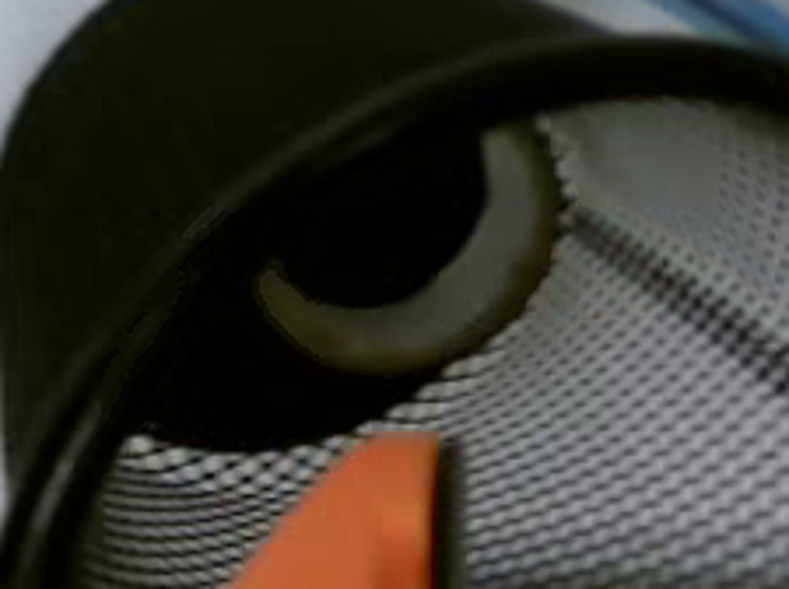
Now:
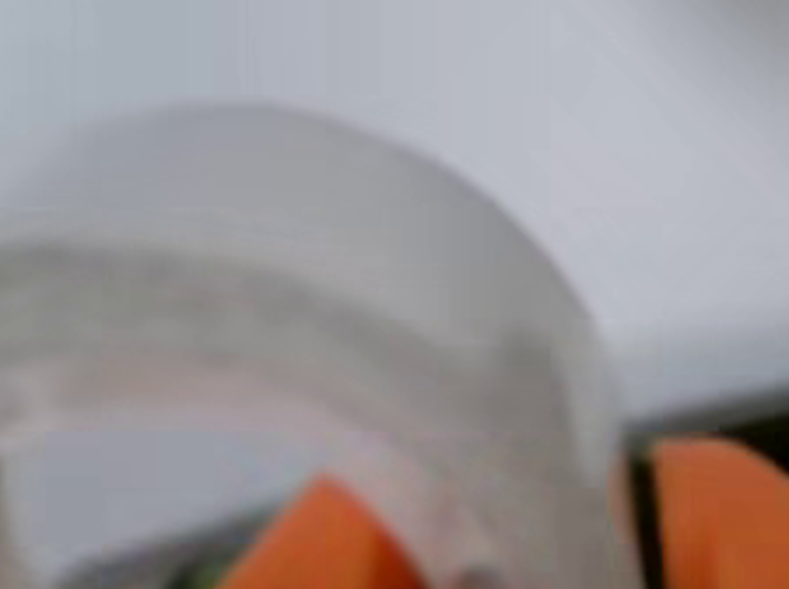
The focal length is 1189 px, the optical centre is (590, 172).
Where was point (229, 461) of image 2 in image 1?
out of view
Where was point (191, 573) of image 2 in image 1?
out of view
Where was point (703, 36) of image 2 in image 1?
out of view
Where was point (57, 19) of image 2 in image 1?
out of view
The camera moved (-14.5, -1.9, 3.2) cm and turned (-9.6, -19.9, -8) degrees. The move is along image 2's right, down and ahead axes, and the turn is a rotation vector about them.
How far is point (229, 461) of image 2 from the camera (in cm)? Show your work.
Same point in image 1: out of view, so can't triangulate
Depth ≈ 15.7 cm
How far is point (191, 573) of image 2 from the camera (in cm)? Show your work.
Same point in image 1: out of view, so can't triangulate
Depth ≈ 15.4 cm
